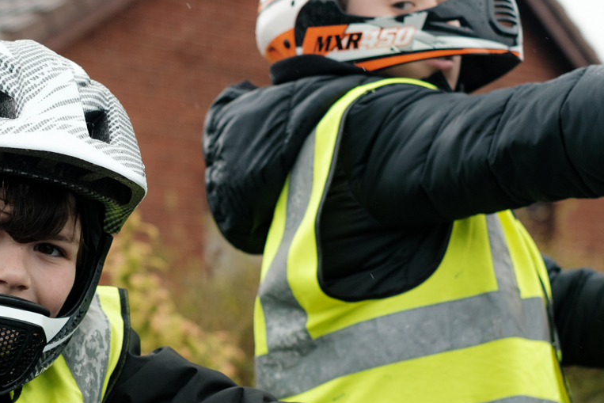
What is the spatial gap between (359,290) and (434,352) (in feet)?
0.64

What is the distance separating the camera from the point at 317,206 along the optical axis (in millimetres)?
2418

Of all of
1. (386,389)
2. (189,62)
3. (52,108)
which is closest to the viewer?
(52,108)

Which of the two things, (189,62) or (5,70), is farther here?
(189,62)

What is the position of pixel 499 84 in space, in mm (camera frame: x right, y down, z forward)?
(1437, -855, 8961)

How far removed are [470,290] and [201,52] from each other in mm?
8933

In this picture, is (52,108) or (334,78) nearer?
(52,108)

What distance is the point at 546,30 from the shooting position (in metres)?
14.6

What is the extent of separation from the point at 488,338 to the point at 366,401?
0.27 metres

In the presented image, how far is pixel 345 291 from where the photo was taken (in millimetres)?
2476

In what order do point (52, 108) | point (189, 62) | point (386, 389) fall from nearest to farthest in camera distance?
point (52, 108), point (386, 389), point (189, 62)

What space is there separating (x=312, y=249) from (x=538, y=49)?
12369 mm

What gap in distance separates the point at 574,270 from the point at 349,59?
78 centimetres

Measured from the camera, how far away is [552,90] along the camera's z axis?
2.07 m

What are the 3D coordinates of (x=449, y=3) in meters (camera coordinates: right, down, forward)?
(0.33, -0.44, 2.74)

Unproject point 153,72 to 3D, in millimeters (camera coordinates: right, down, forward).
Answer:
(-1320, -1153, 10657)

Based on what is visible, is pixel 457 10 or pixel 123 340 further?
pixel 457 10

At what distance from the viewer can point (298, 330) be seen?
254 cm

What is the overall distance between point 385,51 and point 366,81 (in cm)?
19

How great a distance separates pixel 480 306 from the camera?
2454 millimetres

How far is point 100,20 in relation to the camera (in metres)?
10.1

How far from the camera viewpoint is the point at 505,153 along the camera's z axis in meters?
2.09

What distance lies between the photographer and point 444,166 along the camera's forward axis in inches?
86.6
